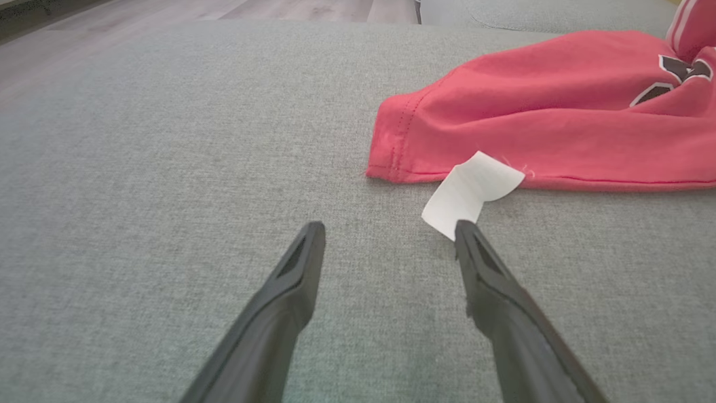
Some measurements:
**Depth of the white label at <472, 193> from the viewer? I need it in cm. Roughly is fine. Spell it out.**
fifteen centimetres

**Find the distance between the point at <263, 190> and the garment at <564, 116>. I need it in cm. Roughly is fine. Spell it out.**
sixteen centimetres

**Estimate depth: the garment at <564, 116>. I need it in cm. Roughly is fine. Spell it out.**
seventeen centimetres

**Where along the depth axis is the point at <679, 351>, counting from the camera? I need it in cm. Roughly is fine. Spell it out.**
eleven centimetres

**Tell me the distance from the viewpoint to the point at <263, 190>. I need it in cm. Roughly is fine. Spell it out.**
seventeen centimetres

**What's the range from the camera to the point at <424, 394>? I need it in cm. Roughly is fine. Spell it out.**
eleven centimetres

